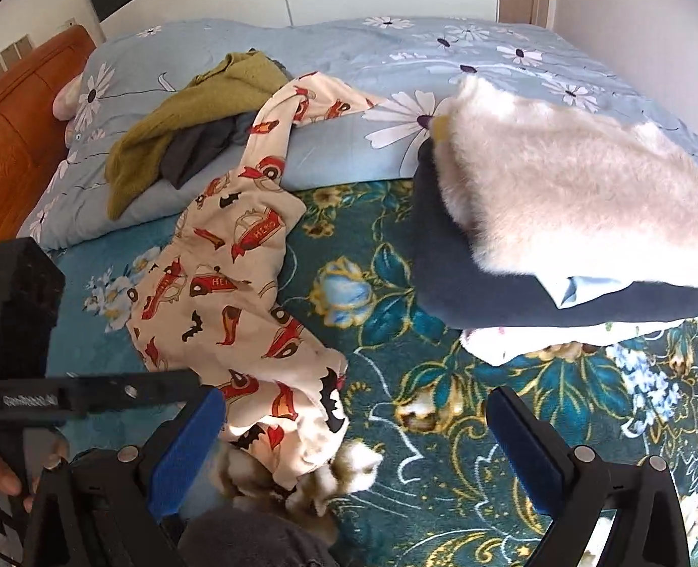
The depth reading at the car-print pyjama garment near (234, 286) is 0.322 m.
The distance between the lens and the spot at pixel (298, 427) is 0.247 m.
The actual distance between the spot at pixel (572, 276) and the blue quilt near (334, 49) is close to 0.851 m.
